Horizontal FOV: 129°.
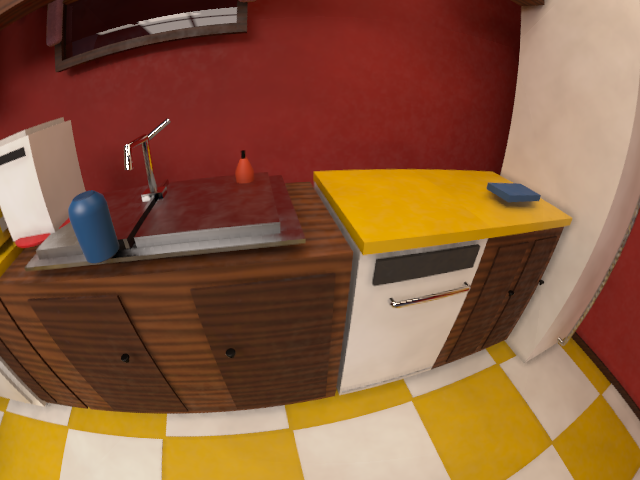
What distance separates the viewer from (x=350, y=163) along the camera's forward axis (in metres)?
1.664

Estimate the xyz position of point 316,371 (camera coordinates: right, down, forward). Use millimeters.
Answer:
(-13, 506, 1015)

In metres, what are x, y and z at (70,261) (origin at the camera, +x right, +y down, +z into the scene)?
(-0.705, 0.061, 0.585)

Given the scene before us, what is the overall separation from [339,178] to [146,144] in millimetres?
765

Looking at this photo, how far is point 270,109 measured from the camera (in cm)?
139.4

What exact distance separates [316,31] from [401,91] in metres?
0.610

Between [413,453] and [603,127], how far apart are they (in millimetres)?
1657

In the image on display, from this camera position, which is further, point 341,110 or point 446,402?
point 341,110

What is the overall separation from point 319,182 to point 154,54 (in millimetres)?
1114

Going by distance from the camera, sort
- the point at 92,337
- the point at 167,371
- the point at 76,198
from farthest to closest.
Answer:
the point at 167,371
the point at 92,337
the point at 76,198

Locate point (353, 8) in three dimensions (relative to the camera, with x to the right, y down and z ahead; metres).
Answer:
(0.182, -1.255, 1.178)

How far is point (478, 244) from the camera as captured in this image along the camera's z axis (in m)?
0.880

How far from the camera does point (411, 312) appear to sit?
38.60 inches

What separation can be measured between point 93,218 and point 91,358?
0.618 metres

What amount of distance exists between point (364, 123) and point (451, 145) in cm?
68.0

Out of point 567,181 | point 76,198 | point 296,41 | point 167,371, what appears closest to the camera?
point 76,198

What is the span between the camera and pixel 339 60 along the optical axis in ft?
4.361

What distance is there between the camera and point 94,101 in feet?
3.549

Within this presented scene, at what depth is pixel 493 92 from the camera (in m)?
1.596

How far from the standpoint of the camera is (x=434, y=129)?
5.457 ft

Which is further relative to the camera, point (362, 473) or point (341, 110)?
point (341, 110)

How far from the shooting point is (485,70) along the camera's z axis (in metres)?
1.498

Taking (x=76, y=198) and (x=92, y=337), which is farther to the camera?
(x=92, y=337)
